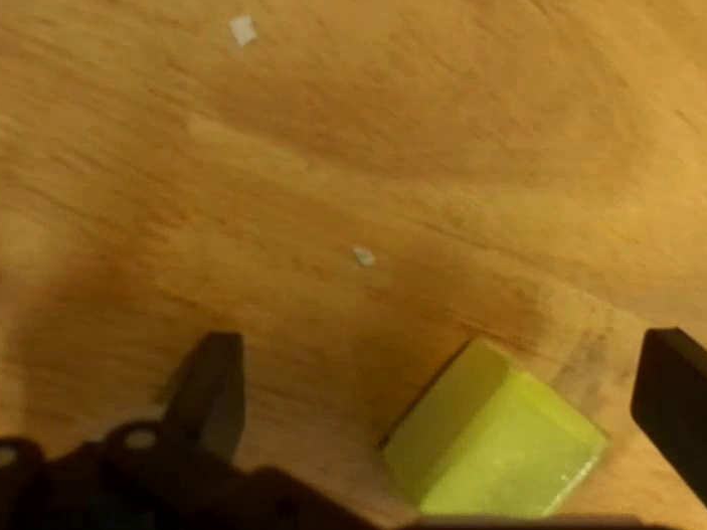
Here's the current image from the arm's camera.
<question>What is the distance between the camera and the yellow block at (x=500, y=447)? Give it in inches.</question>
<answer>I'd estimate 6 inches.</answer>
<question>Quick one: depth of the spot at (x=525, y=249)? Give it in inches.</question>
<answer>About 7 inches.</answer>
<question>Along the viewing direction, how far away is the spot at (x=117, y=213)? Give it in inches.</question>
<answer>Maybe 6 inches.</answer>
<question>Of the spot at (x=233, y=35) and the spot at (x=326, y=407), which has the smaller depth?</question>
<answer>The spot at (x=233, y=35) is closest.</answer>
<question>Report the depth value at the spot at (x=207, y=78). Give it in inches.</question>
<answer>The depth is 6 inches.</answer>
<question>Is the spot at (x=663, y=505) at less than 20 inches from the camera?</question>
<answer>Yep.</answer>
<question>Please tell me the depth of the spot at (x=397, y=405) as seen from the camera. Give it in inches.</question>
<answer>7 inches, roughly.</answer>
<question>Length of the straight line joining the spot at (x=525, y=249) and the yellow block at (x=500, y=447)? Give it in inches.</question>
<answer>It's about 2 inches.</answer>
